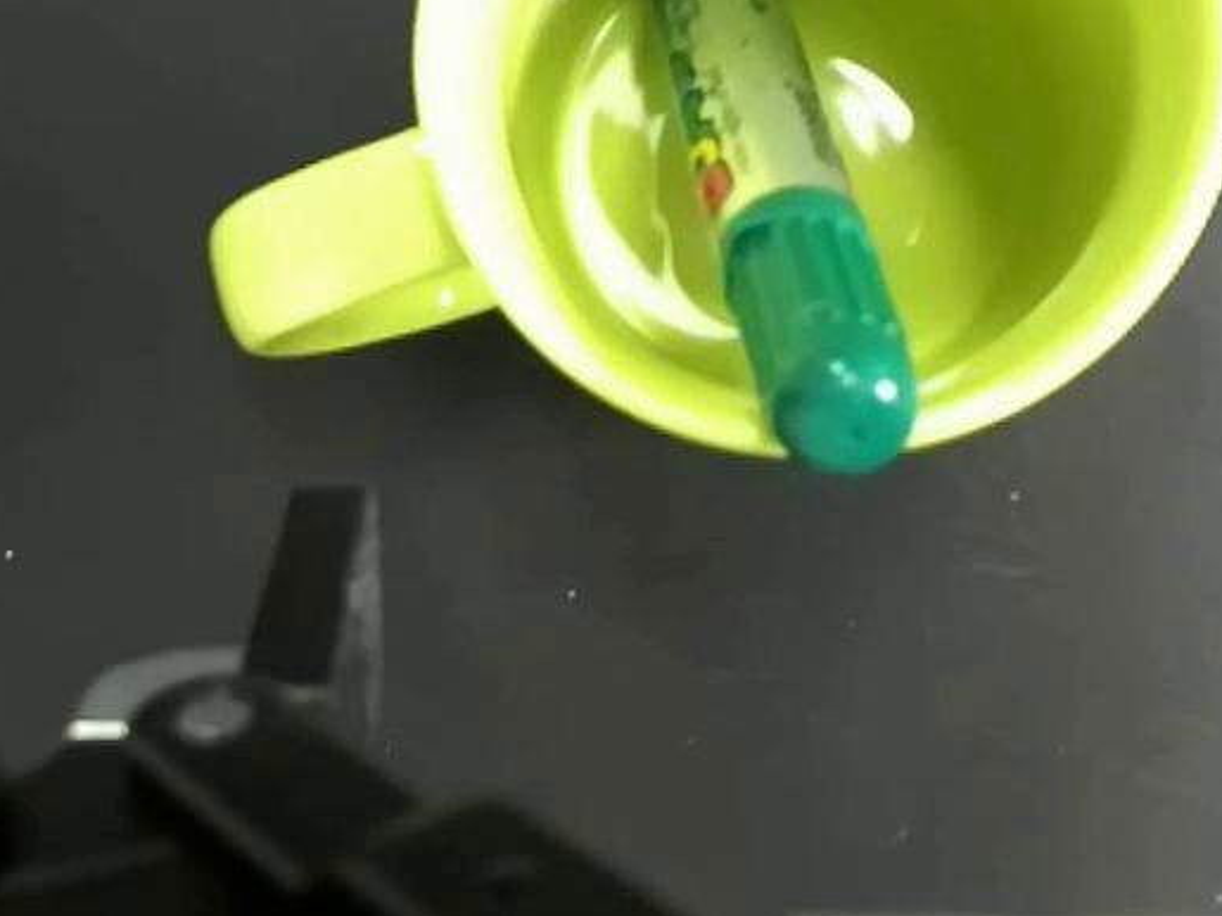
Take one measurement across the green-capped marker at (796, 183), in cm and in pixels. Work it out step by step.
Real size ≈ 1.6 cm
Endpoints: (709, 213), (844, 167)
Size in the image = √((844 − 709)² + (213 − 167)²) = 143 px
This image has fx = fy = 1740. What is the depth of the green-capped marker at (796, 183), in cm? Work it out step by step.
Depth = focal length × real size / size in the image = 1740 × 1.6 / 143 = 19.5 cm
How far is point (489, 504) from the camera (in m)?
0.283
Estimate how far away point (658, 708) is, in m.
0.280
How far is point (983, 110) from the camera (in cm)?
25.3
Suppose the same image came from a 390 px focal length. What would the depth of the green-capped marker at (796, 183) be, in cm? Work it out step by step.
Depth = focal length × real size / size in the image = 390 × 1.6 / 143 = 4.4 cm
